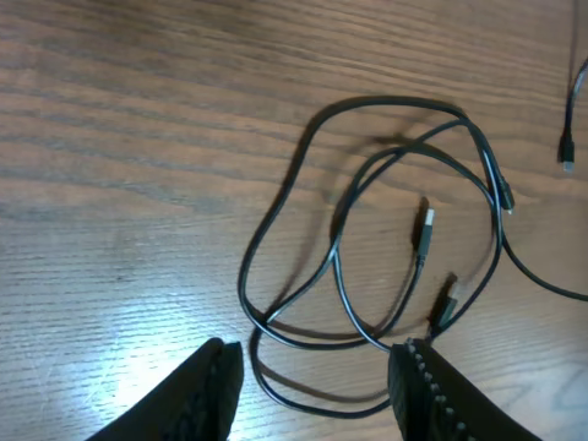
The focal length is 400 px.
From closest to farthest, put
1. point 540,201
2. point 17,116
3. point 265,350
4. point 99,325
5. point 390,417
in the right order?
point 17,116
point 99,325
point 265,350
point 390,417
point 540,201

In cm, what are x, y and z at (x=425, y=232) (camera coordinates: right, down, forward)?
(9.5, 0.8, 28.3)

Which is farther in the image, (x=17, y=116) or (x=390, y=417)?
(x=390, y=417)

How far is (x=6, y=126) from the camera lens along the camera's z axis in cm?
18.9

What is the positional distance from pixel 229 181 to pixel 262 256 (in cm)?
5.0

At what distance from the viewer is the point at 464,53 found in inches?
10.89

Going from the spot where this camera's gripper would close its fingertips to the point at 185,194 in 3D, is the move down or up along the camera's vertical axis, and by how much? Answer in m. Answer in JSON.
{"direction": "up", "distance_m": 0.048}

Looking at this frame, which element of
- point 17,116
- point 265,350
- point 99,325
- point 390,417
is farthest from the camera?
point 390,417

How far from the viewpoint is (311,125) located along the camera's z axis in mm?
243

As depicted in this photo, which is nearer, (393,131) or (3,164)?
(3,164)

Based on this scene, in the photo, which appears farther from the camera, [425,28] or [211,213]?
[425,28]

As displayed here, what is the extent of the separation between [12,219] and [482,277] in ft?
1.046

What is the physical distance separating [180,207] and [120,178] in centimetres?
3.3

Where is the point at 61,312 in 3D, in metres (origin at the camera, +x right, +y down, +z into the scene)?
(-0.119, 0.048, 0.210)

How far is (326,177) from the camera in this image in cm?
25.3

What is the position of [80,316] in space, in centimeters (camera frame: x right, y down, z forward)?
(-11.1, 5.0, 21.4)

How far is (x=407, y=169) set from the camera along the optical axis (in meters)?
0.274

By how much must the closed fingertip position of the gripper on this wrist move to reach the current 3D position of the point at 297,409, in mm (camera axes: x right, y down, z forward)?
(-2, 95, 174)

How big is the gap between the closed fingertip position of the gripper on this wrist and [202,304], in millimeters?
154

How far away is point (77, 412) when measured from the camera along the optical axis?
0.221 m

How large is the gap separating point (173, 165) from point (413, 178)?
6.33 inches

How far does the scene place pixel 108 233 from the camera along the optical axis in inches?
8.34

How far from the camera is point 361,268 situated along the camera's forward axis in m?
0.275

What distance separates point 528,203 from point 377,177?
0.157m

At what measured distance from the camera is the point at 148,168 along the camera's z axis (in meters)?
0.214

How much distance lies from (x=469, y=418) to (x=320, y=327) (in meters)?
0.216

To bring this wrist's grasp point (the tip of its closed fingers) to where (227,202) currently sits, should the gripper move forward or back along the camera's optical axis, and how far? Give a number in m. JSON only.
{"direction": "forward", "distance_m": 0.137}
